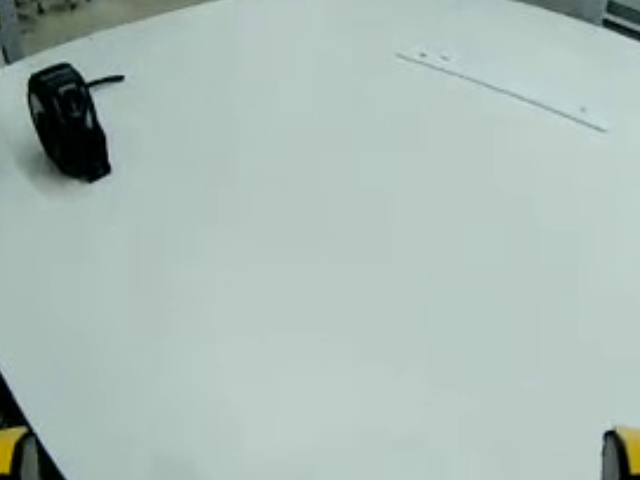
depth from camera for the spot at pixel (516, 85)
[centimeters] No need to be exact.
59
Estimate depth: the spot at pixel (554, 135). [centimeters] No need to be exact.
48
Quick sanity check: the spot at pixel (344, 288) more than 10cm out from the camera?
Yep.
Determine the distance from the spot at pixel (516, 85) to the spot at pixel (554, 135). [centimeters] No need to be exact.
13
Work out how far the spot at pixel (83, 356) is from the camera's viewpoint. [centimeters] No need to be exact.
26
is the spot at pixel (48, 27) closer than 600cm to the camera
Yep.
